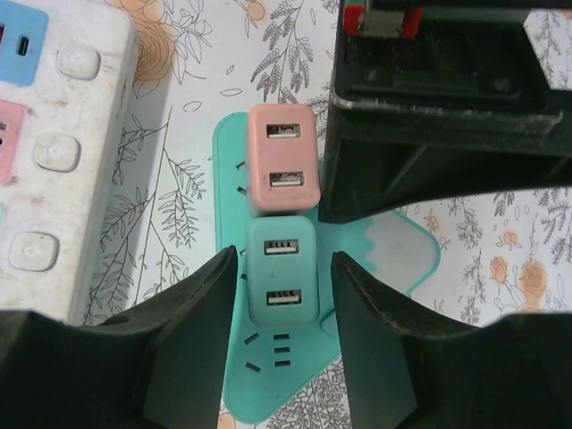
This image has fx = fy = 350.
1. How far is the white power strip from the fingertips along the camera's axes (x right, y down, z forward)? Express x, y, z in cm as the signed offset from the fingertips to it.
(-9.6, -4.5, -0.3)
2. What are the components, in cm, of the vector that starts at the fingertips and ends at the teal triangular socket? Use camera axes x right, y down, z forward.
(-0.6, 5.8, 1.6)
